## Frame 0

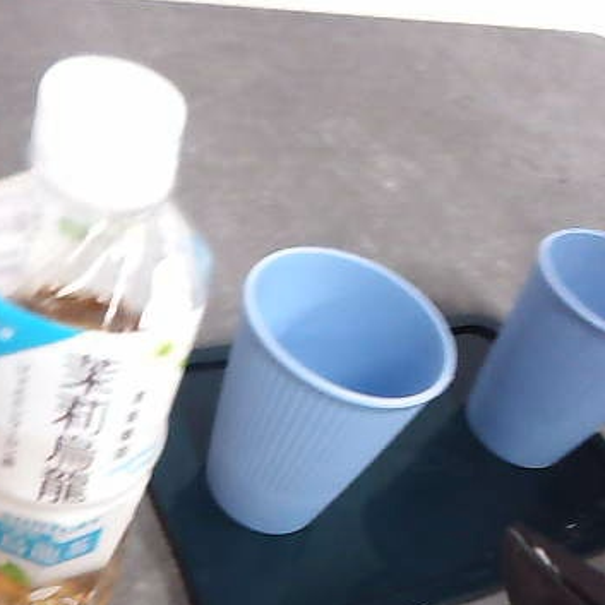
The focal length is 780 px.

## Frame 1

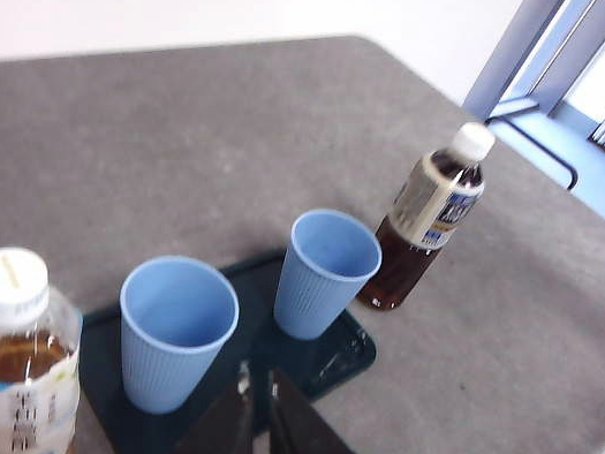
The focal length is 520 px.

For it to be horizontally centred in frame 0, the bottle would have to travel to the right.
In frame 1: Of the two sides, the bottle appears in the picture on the right.
